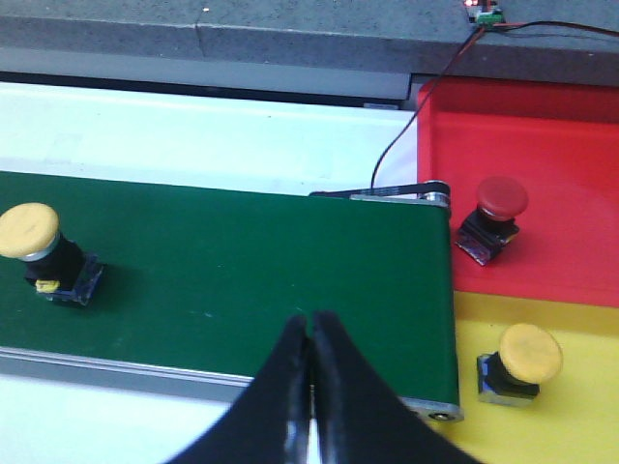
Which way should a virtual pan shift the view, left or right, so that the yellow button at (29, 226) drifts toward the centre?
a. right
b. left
b.
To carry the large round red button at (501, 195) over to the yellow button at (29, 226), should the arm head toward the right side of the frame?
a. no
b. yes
a.
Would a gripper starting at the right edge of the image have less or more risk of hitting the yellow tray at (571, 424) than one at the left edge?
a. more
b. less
a.
